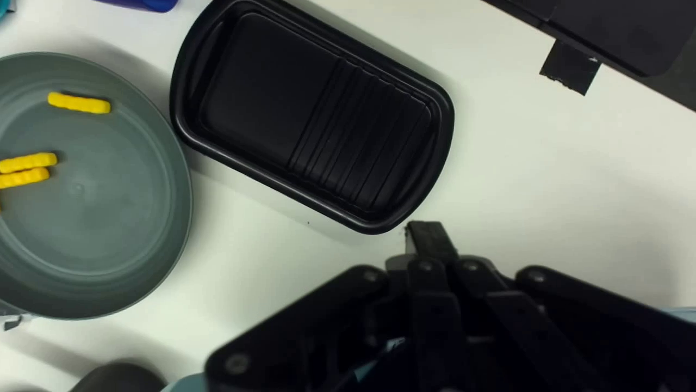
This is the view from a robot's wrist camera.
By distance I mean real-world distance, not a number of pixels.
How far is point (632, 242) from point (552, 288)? About 0.362 metres apart.
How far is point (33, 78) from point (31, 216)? About 0.136 metres apart.
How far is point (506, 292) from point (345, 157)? About 0.291 metres apart.
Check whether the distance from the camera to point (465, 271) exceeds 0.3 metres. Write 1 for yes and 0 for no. 0
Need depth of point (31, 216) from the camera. That's 0.401 metres.
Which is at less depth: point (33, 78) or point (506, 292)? Point (506, 292).
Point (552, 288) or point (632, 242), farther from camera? Farther: point (632, 242)
